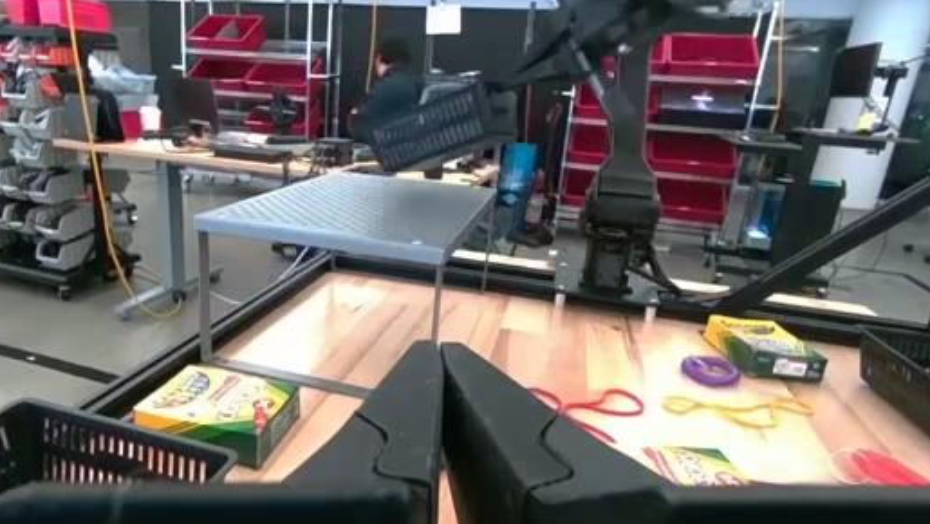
From the tips of the fingers, how far forward along the approach axis is the box near (228, 409)? Answer in a sentence. The along-axis distance from the fingertips to the box near (228, 409) works out to 10.1 inches.
Relative to the gripper, how far over to the left or right is the box near (228, 409)? Answer in a sentence. The side offset from the fingertips to the box near (228, 409) works out to 4.8 inches left.
